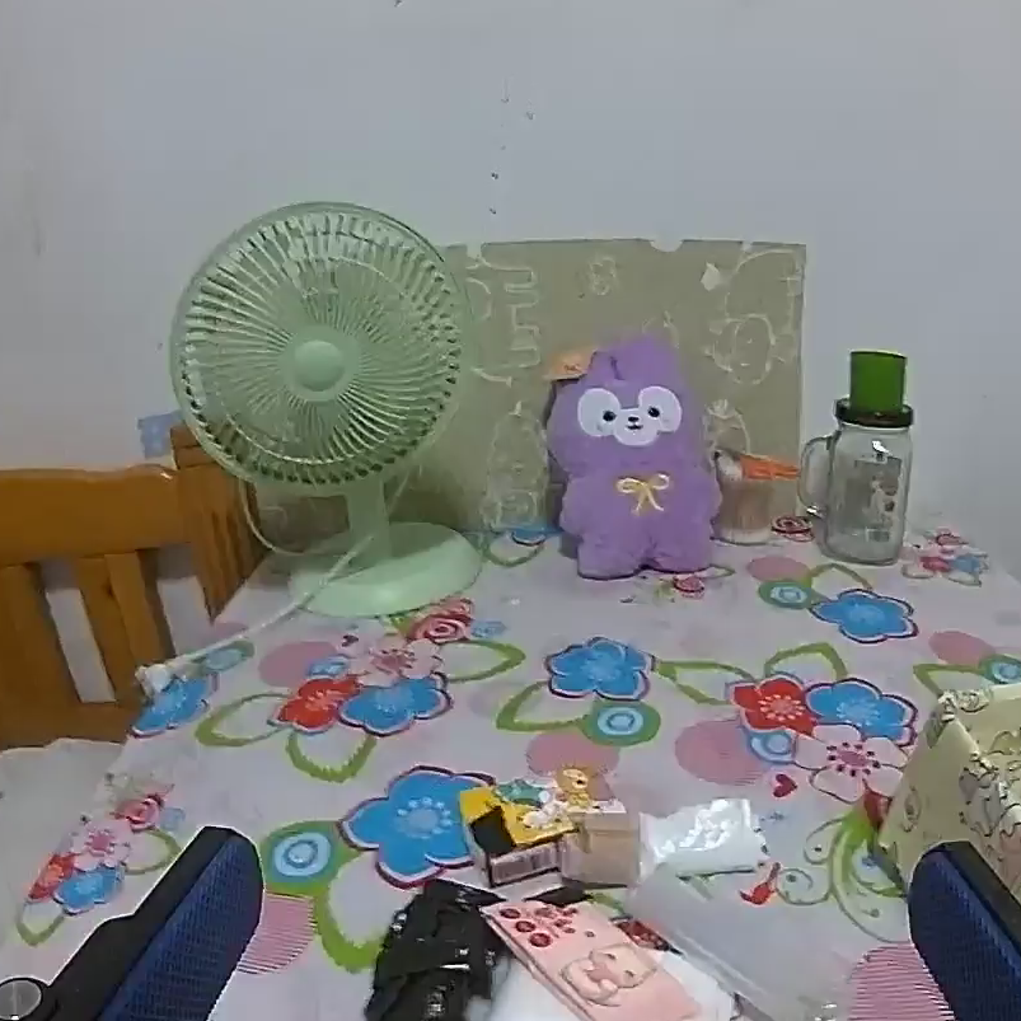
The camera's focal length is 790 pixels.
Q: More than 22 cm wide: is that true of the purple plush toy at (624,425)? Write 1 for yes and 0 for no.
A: 0
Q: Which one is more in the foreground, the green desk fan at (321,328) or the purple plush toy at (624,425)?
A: the green desk fan
